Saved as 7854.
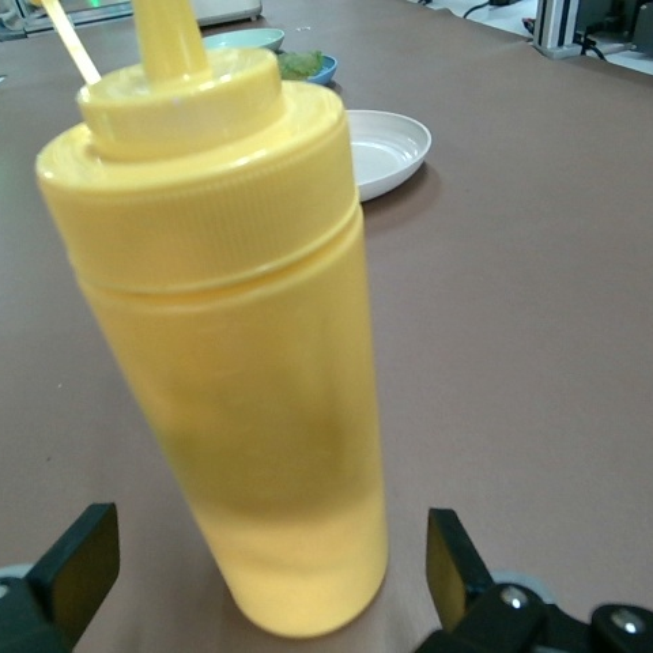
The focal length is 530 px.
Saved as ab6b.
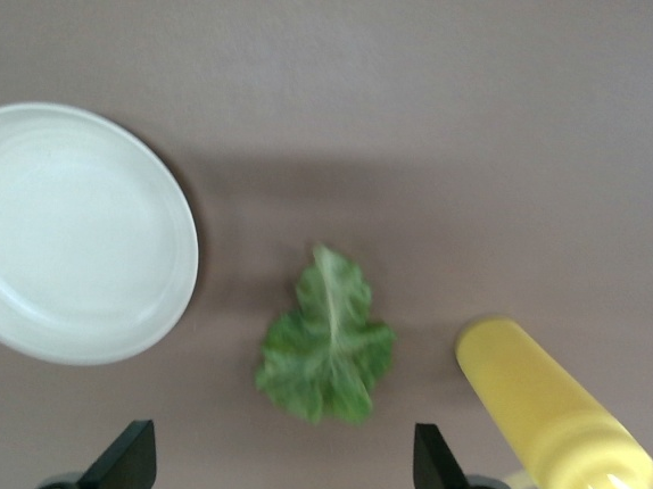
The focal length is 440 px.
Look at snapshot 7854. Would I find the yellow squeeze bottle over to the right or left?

left

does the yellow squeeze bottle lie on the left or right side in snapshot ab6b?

right

